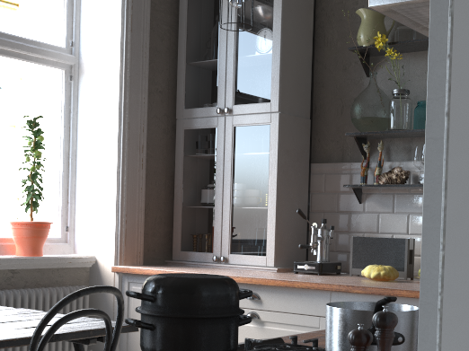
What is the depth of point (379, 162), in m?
4.537
